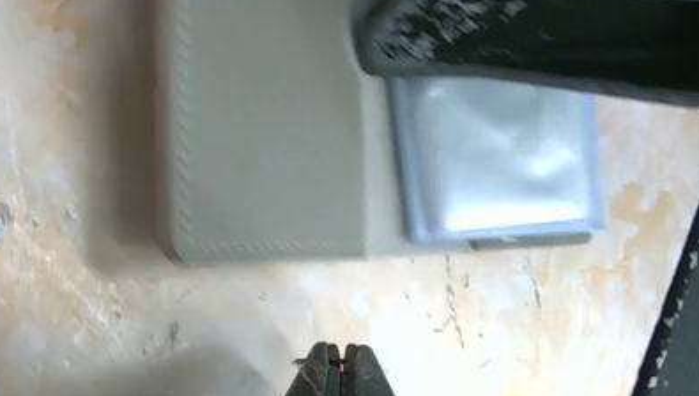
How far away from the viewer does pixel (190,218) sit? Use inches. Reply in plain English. The distance between the lens and pixel (190,218) is 5.6 inches.
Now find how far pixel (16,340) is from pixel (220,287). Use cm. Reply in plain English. Measured in 3D, the distance from pixel (220,287) to pixel (16,340) is 4.1 centimeters.
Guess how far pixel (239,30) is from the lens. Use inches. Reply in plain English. Along the camera's viewing axis, pixel (239,30) is 6.2 inches out.
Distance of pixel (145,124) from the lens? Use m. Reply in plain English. Pixel (145,124) sits 0.147 meters from the camera.
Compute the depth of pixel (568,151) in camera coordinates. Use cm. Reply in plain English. In camera coordinates, pixel (568,151) has a depth of 21.8 centimeters.
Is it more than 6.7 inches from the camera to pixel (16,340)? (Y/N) N
